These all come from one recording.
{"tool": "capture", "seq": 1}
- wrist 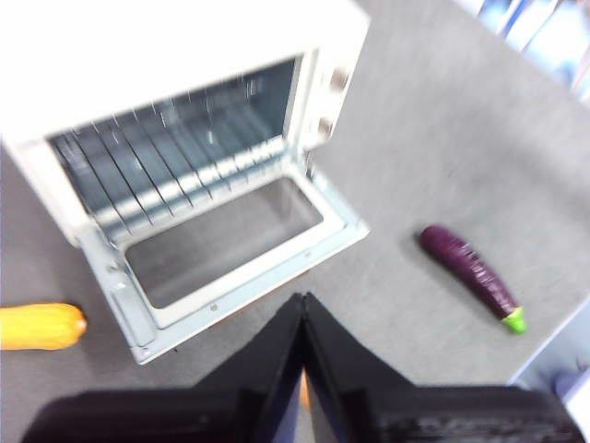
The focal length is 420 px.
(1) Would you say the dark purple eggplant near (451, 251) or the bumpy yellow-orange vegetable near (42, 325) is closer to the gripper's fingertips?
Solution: bumpy yellow-orange vegetable
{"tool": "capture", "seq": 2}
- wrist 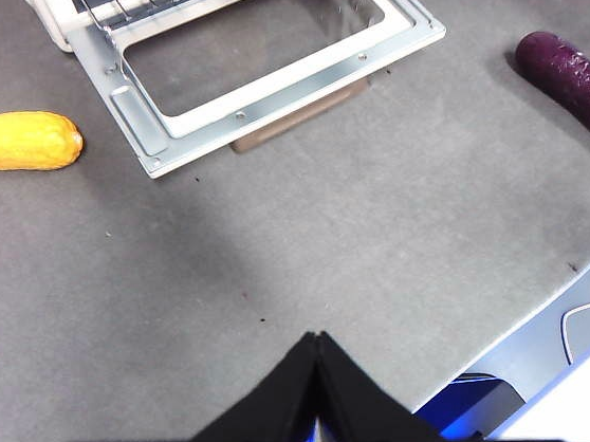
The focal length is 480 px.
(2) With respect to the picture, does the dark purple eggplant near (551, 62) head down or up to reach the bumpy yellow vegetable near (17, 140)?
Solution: down
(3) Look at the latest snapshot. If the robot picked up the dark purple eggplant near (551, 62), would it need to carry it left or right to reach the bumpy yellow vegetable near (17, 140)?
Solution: left
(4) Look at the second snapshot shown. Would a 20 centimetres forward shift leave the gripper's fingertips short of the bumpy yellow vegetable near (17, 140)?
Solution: yes
